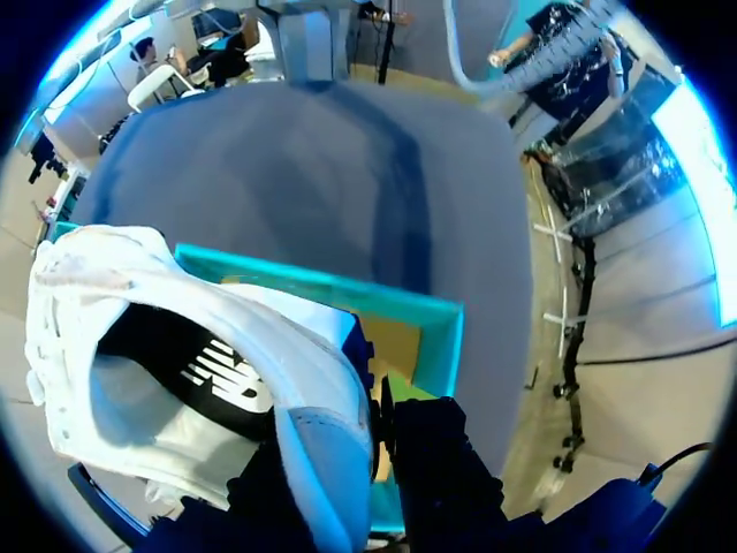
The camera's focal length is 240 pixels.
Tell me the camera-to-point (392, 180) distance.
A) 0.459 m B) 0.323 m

A

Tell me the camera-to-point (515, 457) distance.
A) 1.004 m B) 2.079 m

A

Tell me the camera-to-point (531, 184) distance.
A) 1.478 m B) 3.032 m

A

